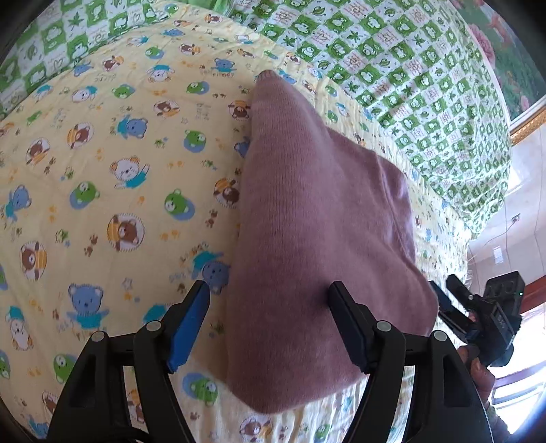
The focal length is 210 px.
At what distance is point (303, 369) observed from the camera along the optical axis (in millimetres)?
116

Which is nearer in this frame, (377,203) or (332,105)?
(377,203)

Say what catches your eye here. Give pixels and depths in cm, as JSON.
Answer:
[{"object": "yellow bear-print sheet", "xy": [119, 170], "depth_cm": 14.4}, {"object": "small mauve knit garment", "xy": [307, 218], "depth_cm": 13.5}, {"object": "green-and-white patterned quilt", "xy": [410, 85], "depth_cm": 28.9}]

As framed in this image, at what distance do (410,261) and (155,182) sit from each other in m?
0.279

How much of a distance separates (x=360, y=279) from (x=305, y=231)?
0.064 meters

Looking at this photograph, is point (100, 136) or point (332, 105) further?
point (332, 105)

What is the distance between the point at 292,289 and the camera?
121 millimetres

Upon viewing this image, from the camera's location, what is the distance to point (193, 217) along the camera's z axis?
0.554ft

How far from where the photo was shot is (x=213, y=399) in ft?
0.388

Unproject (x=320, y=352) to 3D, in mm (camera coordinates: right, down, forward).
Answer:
(36, 85, 124)

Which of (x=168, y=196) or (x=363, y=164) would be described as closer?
(x=168, y=196)

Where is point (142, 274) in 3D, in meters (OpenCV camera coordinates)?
(-0.093, 0.034, 0.132)

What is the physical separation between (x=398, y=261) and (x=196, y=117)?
0.264 meters

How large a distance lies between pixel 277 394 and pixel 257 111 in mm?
237

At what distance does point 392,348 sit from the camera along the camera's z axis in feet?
0.190

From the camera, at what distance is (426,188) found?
48.5cm

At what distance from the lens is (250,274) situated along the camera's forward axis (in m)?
0.129

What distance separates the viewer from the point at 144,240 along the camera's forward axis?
0.141 metres
